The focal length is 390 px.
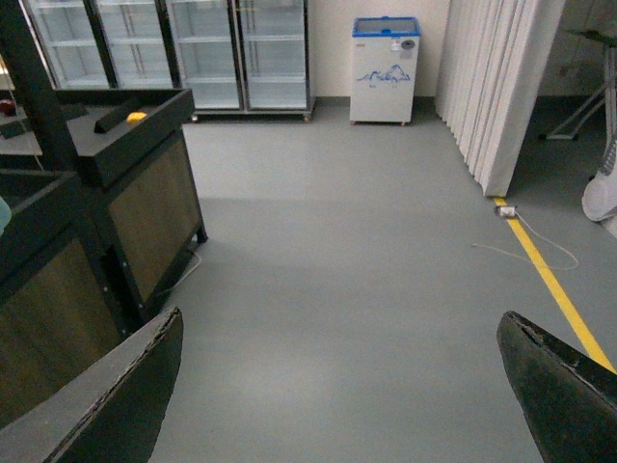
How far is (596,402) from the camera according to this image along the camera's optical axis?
0.230 feet

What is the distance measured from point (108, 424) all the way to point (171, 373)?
0.074 feet

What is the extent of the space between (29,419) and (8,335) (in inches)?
35.61

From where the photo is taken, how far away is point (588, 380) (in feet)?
0.24

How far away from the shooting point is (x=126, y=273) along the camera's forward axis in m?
1.09

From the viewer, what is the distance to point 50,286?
855 mm

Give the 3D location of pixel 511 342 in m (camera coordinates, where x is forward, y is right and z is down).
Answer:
(0.094, 0.050, 0.026)

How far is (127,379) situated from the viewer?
7.3 centimetres

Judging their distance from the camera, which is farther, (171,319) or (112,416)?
(171,319)

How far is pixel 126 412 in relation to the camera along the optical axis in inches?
2.90

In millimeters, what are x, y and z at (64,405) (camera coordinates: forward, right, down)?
(65, -42, 29)

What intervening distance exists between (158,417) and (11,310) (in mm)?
886

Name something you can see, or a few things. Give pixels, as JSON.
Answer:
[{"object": "dark table", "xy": [130, 149]}]

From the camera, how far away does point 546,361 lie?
81 mm

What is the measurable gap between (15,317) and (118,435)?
90.8 centimetres

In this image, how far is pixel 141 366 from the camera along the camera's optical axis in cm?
7.7
